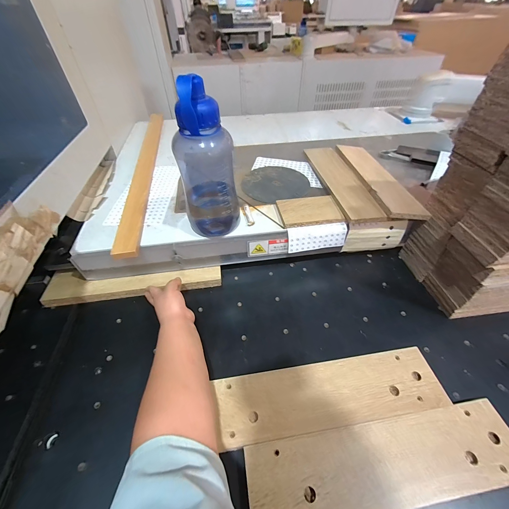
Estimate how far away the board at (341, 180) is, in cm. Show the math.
Opposite edges: (314, 148), (370, 222)
Physical size ≈ 23.9 cm
Apparent size = √((370 − 314)² + (222 − 148)²) = 93 px
Focal length ≈ 240 px
Depth = focal length × physical size ÷ apparent size = 240 × 23.9 ÷ 93 = 61.7 cm
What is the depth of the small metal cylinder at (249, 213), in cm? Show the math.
Opposite edges: (244, 204), (251, 225)
Physical size ≈ 5.1 cm
Apparent size = √((251 − 244)² + (225 − 204)²) = 22 px
Depth = focal length × physical size ÷ apparent size = 240 × 5.1 ÷ 22 = 55.6 cm
